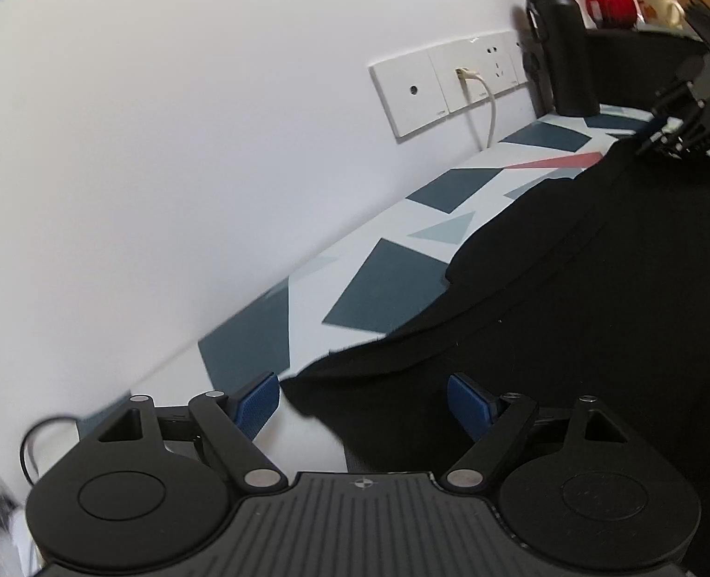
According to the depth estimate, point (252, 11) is 213 mm from the camera.
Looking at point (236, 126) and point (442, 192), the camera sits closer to point (236, 126).
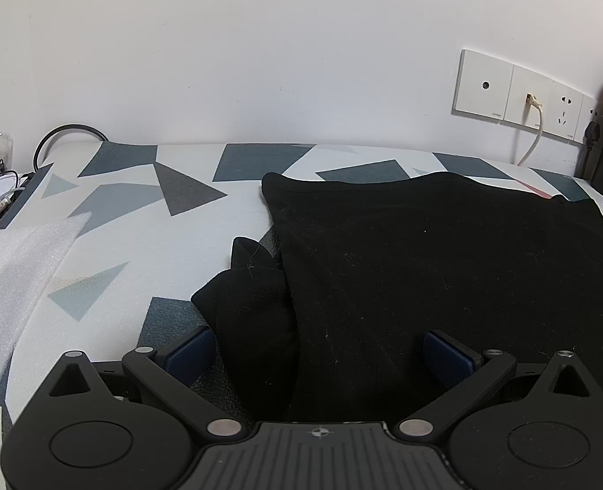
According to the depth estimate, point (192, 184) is 268 mm from the camera.
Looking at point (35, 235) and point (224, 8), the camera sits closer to point (35, 235).
